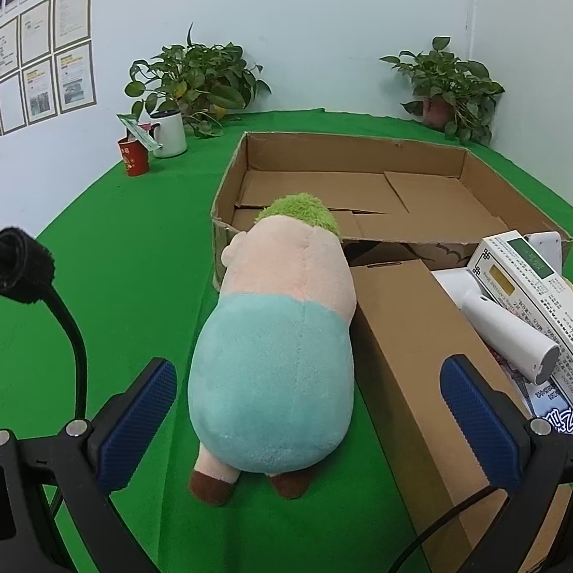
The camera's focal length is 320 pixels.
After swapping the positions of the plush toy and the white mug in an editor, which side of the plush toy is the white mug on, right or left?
right
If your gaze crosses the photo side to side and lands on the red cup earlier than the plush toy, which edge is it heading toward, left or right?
right
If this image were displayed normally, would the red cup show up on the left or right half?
left
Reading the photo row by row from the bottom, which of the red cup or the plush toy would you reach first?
the plush toy
